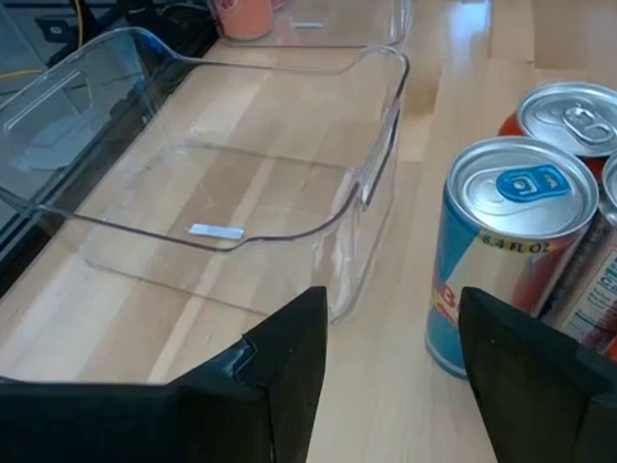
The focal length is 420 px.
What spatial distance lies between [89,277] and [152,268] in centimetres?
5.8

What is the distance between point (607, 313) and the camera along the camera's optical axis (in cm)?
15.5

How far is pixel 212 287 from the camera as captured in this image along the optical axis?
0.285m

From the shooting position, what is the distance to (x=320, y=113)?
40.5 cm

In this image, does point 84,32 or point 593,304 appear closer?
point 593,304

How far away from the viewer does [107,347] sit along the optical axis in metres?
0.282

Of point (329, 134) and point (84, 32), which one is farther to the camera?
point (84, 32)

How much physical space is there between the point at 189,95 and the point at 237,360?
0.443m

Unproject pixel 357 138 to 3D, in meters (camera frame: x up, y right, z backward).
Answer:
(0.084, 0.045, -0.374)

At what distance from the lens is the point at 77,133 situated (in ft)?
1.139

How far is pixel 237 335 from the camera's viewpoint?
0.272 metres

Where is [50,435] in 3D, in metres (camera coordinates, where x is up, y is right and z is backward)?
(-0.018, -0.022, -0.038)

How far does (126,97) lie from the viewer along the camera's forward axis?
1.266 feet

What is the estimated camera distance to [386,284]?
0.277 metres

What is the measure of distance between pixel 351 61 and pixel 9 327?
0.394 metres

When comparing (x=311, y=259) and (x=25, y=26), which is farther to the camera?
(x=25, y=26)

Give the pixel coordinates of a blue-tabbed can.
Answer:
[513, 251]

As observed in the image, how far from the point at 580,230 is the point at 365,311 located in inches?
6.10
